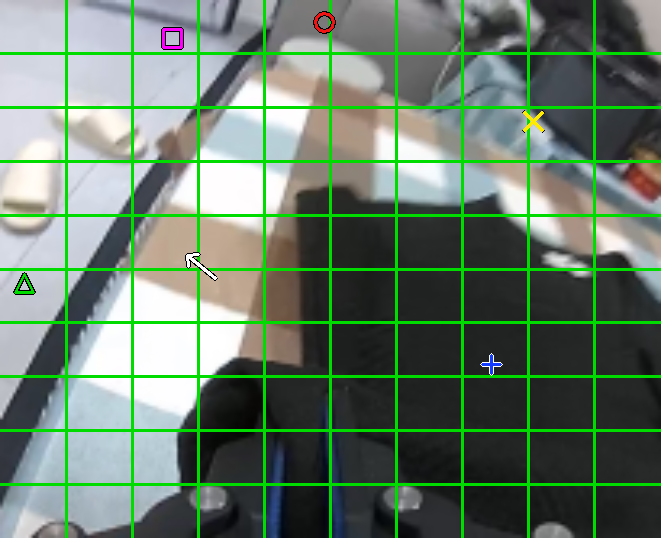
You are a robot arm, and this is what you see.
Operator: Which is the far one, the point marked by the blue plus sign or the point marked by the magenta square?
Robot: the point marked by the magenta square
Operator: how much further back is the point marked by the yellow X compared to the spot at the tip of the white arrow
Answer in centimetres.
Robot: 64.1 centimetres
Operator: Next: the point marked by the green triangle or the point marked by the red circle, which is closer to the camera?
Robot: the point marked by the green triangle
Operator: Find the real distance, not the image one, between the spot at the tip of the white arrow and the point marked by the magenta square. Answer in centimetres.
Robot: 148.8 centimetres
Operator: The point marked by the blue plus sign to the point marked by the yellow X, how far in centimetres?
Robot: 79.7 centimetres
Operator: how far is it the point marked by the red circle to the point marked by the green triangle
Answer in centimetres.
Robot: 108.5 centimetres
